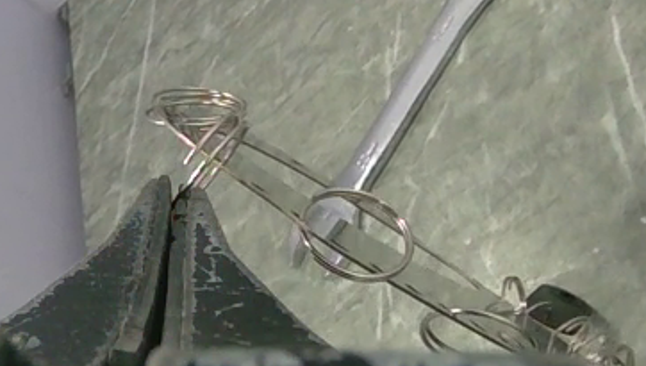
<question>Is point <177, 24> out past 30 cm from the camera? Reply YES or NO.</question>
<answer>YES</answer>
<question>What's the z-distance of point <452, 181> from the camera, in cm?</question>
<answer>40.4 cm</answer>
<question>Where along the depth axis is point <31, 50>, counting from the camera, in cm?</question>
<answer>68.7 cm</answer>
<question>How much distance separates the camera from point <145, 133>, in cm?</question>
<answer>57.3 cm</answer>
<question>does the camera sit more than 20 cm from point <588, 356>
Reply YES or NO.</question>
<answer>YES</answer>
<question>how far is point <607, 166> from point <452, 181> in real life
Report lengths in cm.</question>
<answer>7.4 cm</answer>
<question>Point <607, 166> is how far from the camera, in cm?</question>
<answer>36.0 cm</answer>
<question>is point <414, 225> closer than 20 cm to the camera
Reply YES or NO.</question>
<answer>NO</answer>
